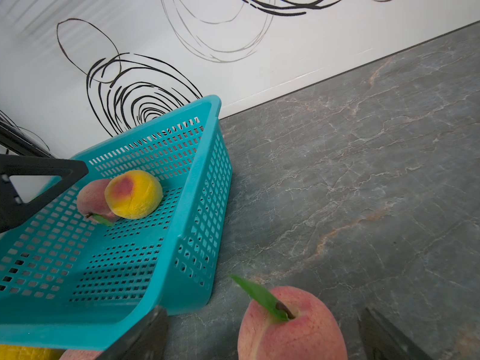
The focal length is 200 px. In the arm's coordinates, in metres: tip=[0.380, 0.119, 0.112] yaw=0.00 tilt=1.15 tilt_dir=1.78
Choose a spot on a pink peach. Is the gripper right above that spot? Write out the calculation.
Pink peach: pixel (293, 330)
Spot straight below the gripper: (301, 308)
Offset right in the picture: about -0.002 m
Offset up in the picture: about -0.012 m
Picture right, in the arm's axes = (cos(yaw), sin(yaw)) = (cos(0.00), sin(0.00)) = (1.000, 0.000)
Picture up, in the arm's axes = (-sin(yaw), cos(yaw)) = (0.000, 1.000)
Move = offset right * picture right + offset up * picture up = -0.002 * (1.000, 0.000) + (-0.012) * (0.000, 1.000) = (-0.002, -0.012) m
Target = tip + move = (0.380, 0.119) + (-0.002, -0.012) = (0.378, 0.107) m
Length of the move = sqrt((-0.002)^2 + (-0.012)^2) = 0.012 m
Lined up (within 0.02 m)? 0.012 < 0.02, so yes
